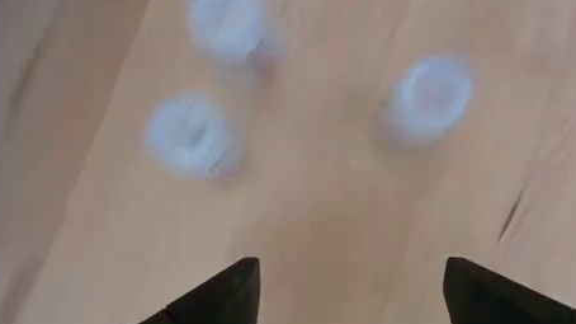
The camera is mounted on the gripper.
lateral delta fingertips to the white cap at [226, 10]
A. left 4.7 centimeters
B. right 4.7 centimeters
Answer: A.
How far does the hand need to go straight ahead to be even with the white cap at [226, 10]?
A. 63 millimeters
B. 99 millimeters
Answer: B.
